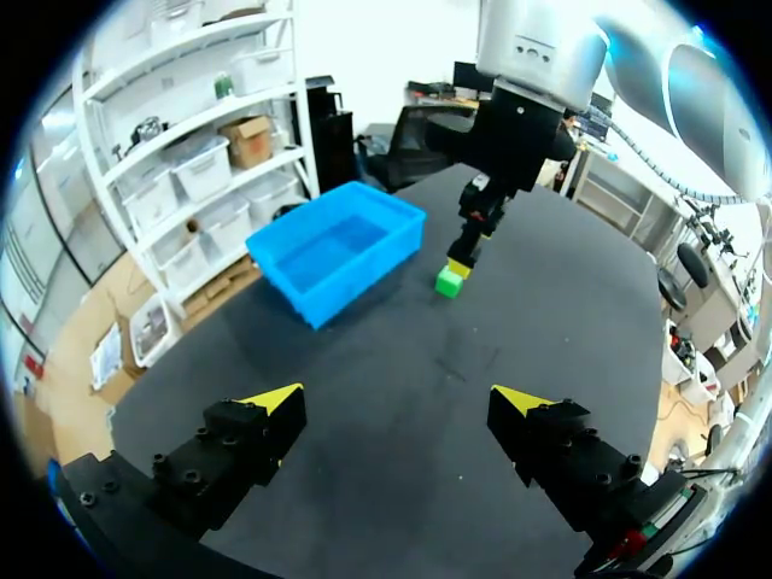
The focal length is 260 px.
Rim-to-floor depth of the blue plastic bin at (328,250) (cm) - 6.9 cm
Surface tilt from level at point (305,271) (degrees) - 3°
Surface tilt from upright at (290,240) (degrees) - 5°
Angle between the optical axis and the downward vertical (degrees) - 40°
